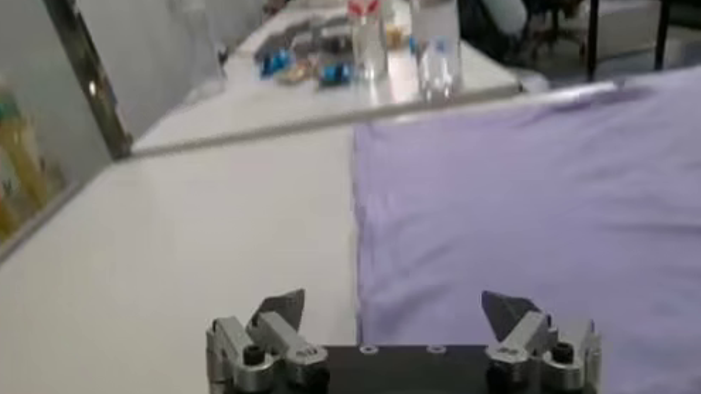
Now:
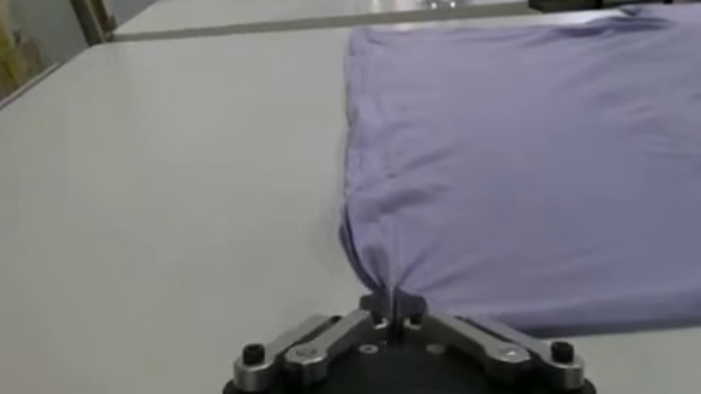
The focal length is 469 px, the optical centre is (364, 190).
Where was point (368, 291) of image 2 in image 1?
out of view
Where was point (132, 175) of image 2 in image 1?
[149, 298]
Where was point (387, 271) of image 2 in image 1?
hidden
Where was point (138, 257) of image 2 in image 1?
[156, 390]
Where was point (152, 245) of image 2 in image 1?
[170, 376]
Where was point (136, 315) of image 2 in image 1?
out of view
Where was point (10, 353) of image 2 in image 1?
out of view
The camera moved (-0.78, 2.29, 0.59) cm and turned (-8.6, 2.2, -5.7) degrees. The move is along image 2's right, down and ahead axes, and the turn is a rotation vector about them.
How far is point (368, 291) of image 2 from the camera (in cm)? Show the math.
Same point in image 1: out of view, so can't triangulate
Depth by eye: about 23.9 cm
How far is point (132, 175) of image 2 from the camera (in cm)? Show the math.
Same point in image 1: (149, 298)
Lens distortion: small
Without the rotation = (149, 298) rotated by (8.6, -2.2, 5.7) degrees = (125, 205)
Parallax in y = 205 - 175 = 30 px
Pixels from centre = 205 - 190 = 15 px
Depth = (focal length * move down - pixels from centre * move ahead) / parallax = (469 * 2.29 - 15 * 0.59) / 30 = (1074.01 - 8.85) / 30 = 1065.16 / 30 = 35.5 cm
